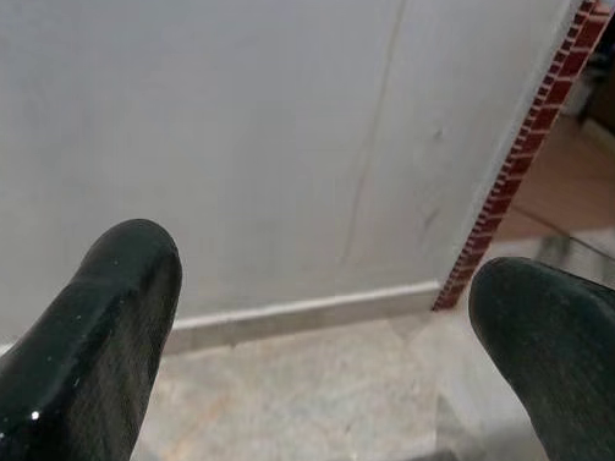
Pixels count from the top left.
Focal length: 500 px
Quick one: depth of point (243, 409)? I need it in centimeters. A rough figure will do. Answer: I'd say 94cm.
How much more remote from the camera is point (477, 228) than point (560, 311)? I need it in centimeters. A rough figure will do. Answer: Around 97cm, I think.
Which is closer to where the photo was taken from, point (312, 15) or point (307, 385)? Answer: Point (312, 15) sits closer.
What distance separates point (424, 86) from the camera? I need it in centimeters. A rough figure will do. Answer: Depth: 81cm.
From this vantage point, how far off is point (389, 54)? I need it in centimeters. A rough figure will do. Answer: I'd estimate 76cm.
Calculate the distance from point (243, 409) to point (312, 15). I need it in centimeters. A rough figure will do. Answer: I'd say 70cm.
